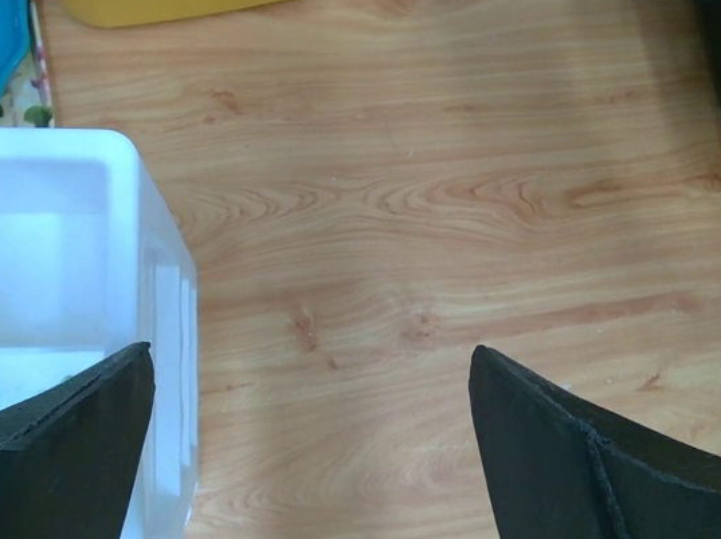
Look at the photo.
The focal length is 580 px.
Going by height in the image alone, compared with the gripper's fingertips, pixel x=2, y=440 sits lower.
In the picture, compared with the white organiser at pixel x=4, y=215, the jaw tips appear lower.
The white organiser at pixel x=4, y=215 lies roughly 0.138 m from the fingertips.
